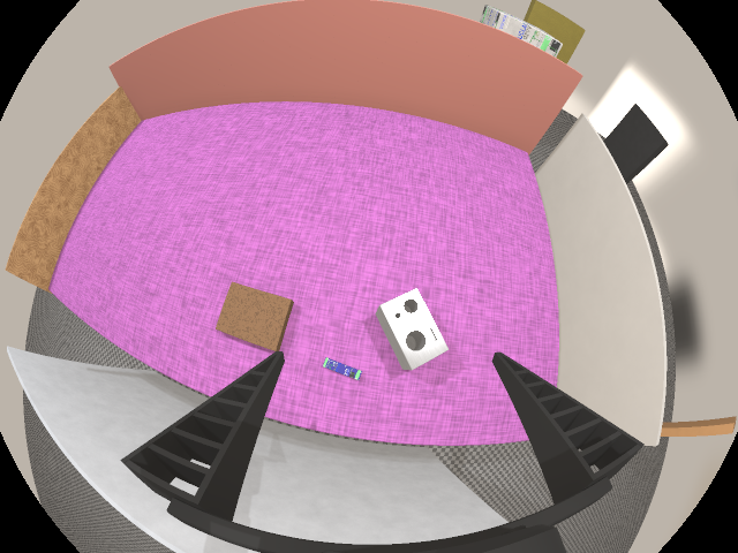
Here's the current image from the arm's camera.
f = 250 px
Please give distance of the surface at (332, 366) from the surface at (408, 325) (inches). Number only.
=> 6.2
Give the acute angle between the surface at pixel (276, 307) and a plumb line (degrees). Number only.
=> 90
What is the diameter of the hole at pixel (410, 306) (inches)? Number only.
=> 1.0
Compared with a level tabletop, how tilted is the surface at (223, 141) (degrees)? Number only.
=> 0
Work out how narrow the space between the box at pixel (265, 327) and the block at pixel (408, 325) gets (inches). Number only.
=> 6.3
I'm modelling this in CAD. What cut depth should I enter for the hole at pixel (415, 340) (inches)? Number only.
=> 2.6
